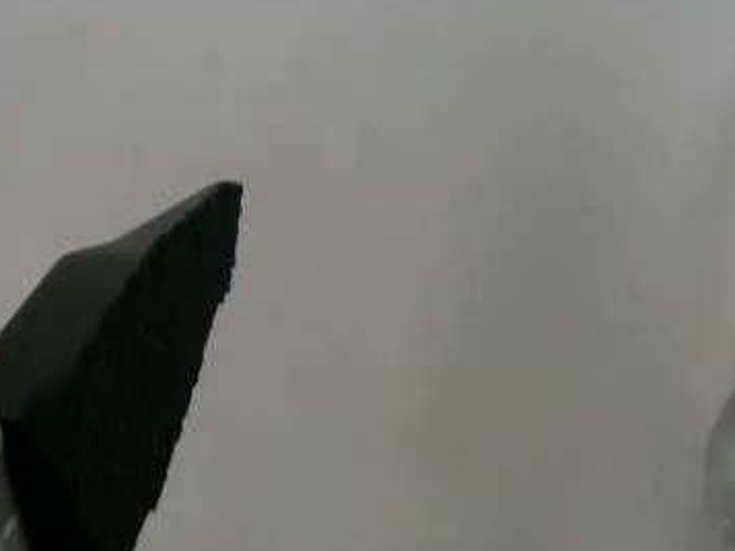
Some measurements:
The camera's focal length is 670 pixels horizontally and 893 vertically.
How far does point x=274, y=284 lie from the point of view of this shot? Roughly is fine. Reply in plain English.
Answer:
About 52 cm.
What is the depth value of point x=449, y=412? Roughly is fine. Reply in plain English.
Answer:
The camera is 52 cm from point x=449, y=412.
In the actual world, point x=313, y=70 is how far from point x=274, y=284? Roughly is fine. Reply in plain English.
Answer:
Around 13 cm, point to point.
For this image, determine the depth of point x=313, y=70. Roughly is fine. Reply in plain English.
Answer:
Roughly 47 cm.
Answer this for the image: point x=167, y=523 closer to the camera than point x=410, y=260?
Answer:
no
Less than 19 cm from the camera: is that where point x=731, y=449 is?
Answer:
no
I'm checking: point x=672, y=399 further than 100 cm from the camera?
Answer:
no
